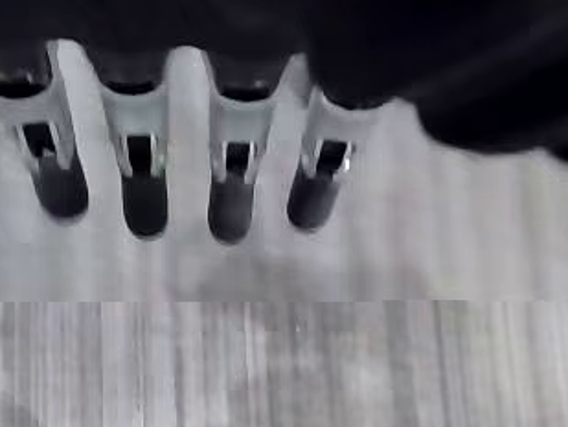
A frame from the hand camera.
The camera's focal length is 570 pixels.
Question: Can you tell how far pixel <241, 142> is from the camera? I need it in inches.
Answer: About 6.3 inches.

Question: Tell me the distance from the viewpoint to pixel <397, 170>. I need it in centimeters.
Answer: The depth is 66.7 centimeters.

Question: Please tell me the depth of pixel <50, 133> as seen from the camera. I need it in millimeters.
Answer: Pixel <50, 133> sits about 135 millimeters away.

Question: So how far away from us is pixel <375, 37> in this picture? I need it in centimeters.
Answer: Roughly 7.7 centimeters.

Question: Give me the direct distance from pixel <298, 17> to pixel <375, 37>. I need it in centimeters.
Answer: Close to 1.0 centimeters.

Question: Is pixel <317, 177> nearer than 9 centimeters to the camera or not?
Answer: no

